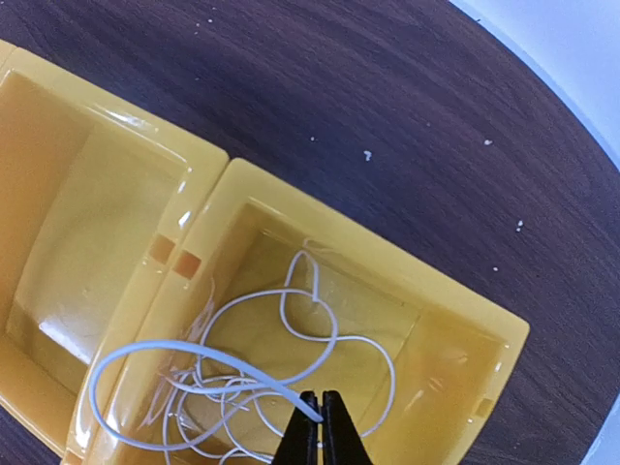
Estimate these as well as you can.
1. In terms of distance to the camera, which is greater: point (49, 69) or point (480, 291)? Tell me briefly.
Point (480, 291).
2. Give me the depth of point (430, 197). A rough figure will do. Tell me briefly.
18 cm, roughly.
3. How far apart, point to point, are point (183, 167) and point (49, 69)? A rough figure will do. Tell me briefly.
Just about 8 cm.
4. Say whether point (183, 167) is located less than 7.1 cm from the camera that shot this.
No
